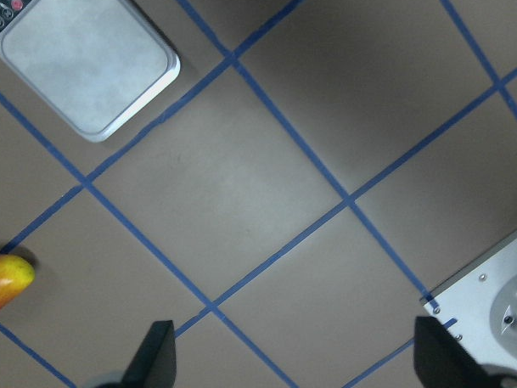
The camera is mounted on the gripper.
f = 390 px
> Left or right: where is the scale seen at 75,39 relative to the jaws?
Left
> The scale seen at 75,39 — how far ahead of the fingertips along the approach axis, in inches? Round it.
11in
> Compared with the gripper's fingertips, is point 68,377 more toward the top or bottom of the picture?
Bottom
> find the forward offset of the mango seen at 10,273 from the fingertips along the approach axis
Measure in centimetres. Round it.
30cm
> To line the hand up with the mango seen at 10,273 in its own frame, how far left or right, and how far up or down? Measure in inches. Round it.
Left by 13in; down by 3in
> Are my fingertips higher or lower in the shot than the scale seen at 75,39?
Lower
